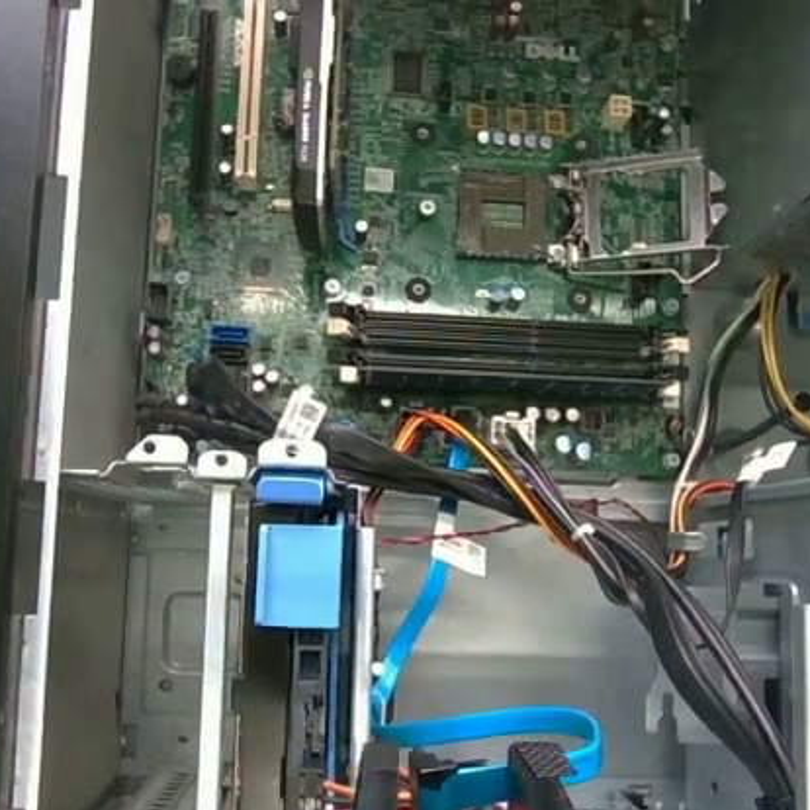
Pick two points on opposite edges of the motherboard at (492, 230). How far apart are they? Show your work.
Actual span: about 24.4 cm
Endpoints: (154, 208), (701, 244)
Span in pixels = sqrt((701 - 154)^2 + (244 - 208)^2) = 548 px
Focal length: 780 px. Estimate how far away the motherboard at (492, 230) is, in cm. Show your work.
Distance = focal length * actual span / span in pixels = 780 * 24.4 / 548 = 34.7 cm
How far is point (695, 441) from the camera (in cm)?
34.7
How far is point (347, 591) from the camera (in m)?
0.206
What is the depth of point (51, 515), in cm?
18.5
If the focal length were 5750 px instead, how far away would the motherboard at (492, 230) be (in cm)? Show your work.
Distance = focal length * actual span / span in pixels = 5750 * 24.4 / 548 = 256.0 cm
